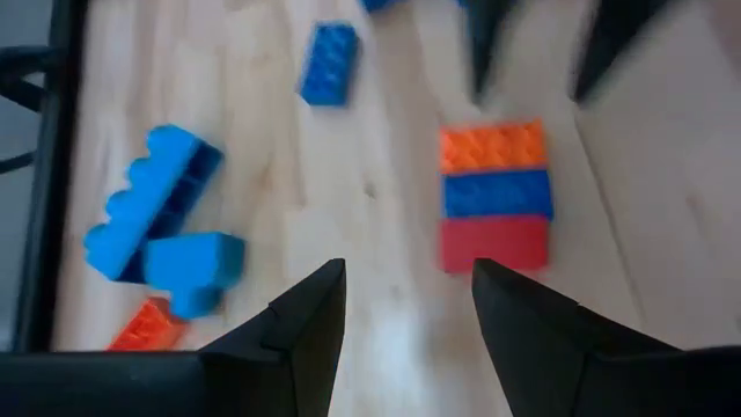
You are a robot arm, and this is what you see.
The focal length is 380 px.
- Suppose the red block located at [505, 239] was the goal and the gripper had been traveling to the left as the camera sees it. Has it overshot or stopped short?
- Overshot.
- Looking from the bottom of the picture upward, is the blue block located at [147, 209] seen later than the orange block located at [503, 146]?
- No.
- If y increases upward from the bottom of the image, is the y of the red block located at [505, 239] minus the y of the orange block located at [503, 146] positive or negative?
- Negative.
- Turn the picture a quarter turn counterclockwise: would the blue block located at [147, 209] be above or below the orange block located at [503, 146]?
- Below.
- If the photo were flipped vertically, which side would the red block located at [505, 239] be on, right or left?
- Right.
